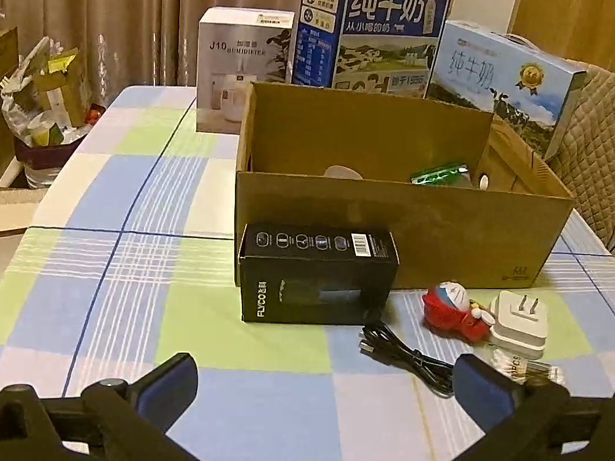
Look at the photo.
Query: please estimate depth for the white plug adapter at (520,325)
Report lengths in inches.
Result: ~15.0 in
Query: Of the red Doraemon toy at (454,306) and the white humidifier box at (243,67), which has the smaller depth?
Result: The red Doraemon toy
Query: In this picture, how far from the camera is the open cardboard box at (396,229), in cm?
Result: ~38.2 cm
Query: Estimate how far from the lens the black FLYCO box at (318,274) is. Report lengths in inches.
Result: ~13.7 in
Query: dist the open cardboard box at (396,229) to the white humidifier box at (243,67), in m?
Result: ~0.361 m
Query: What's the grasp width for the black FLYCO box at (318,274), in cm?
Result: ~8.7 cm
